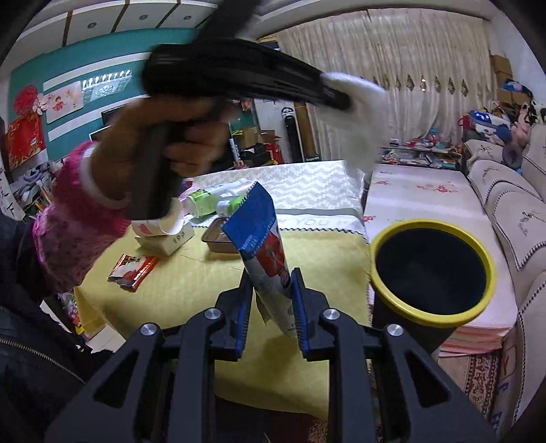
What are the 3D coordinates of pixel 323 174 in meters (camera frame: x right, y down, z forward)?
(0.128, -0.120, 0.503)

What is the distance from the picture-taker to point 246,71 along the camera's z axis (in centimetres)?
10.1

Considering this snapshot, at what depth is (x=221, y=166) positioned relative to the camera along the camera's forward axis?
219.6cm

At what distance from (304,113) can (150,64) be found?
3083 millimetres

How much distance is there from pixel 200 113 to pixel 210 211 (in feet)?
1.031

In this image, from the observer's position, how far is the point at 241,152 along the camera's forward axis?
2266 millimetres

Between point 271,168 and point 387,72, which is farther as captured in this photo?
point 387,72

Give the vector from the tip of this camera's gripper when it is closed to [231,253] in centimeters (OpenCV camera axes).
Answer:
(-6.2, 1.0, 18.5)

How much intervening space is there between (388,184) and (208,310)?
1.949 m

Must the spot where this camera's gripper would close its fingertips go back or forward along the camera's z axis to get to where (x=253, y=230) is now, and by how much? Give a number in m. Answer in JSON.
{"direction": "back", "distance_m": 0.034}

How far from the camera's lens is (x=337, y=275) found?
23.6 centimetres

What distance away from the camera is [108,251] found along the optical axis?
0.433 meters

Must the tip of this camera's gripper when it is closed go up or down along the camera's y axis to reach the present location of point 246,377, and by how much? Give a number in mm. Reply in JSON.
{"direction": "down", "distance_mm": 99}

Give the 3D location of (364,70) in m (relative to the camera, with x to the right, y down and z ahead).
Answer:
(1.218, -2.009, 2.013)

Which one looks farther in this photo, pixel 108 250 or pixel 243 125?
pixel 243 125

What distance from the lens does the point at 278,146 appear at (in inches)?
101.24

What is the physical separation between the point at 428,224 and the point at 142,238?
1.851 ft

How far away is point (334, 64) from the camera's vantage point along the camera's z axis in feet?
7.080

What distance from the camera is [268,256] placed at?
100mm

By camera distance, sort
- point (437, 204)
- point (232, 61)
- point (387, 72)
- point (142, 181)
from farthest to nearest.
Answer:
point (387, 72)
point (437, 204)
point (142, 181)
point (232, 61)

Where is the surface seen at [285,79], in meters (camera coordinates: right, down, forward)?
(0.009, -0.092, 0.112)

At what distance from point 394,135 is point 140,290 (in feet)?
10.059

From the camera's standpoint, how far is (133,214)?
14.2cm

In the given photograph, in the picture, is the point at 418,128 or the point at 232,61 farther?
the point at 418,128

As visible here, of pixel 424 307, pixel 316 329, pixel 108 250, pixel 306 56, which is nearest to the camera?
pixel 316 329

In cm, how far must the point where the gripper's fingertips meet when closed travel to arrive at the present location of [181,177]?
10.6

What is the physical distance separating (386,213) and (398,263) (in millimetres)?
1038
